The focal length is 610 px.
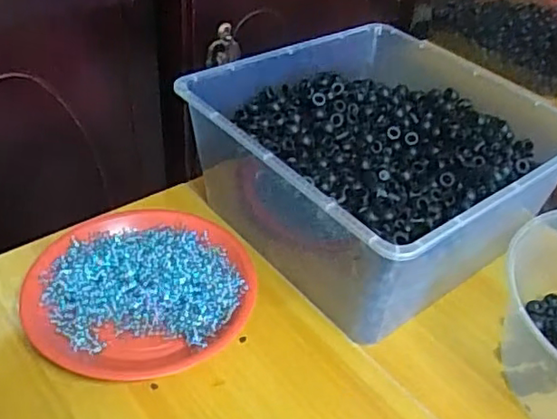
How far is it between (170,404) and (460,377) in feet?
0.81

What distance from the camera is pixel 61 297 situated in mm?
533

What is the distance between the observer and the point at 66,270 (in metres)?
0.55

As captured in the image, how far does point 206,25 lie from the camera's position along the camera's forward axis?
0.78 metres

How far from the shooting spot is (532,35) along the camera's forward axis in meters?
1.04

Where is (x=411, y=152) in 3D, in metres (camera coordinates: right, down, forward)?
(0.143, -0.061, 0.650)

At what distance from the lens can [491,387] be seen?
1.698 feet

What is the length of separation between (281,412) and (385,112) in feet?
1.14

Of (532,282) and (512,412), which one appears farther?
(532,282)

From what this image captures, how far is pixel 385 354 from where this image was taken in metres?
0.53

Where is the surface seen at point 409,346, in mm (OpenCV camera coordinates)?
(117, 123, 542)

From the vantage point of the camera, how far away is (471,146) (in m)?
0.62

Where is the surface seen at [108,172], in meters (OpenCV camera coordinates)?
(-0.218, -0.047, 0.786)

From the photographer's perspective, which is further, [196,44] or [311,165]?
[196,44]

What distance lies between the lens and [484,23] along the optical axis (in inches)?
42.05

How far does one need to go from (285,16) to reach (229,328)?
1.606 feet

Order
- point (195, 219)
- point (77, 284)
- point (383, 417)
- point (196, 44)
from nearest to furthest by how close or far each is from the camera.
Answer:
point (383, 417), point (77, 284), point (195, 219), point (196, 44)

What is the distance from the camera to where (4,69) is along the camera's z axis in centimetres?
69.0

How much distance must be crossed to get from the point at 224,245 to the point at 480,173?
0.26 m

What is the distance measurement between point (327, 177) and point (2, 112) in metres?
0.41

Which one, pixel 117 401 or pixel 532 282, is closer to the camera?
pixel 117 401

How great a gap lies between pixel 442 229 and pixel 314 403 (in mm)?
173

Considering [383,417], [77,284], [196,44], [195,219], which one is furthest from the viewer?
[196,44]
